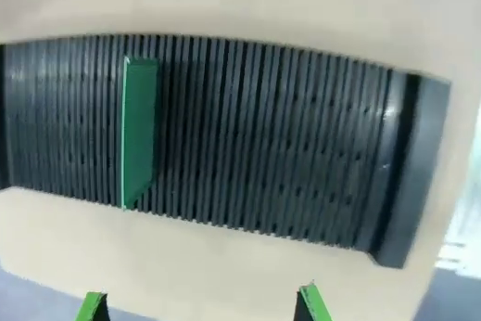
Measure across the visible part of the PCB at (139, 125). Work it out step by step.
Real size ≈ 12.5 cm
Edges: (136, 204), (143, 57)
Size in pixels = √((143 - 136)² + (204 - 57)²) = 147 px
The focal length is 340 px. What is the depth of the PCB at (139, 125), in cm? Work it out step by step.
Depth = focal length · real size / size in pixels = 340 · 12.5 / 147 = 28.9 cm
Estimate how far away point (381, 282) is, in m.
0.33
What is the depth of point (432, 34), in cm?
23.4
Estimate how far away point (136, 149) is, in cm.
27.4
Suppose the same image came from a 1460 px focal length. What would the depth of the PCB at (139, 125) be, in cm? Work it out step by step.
Depth = focal length · real size / size in pixels = 1460 · 12.5 / 147 = 124.1 cm
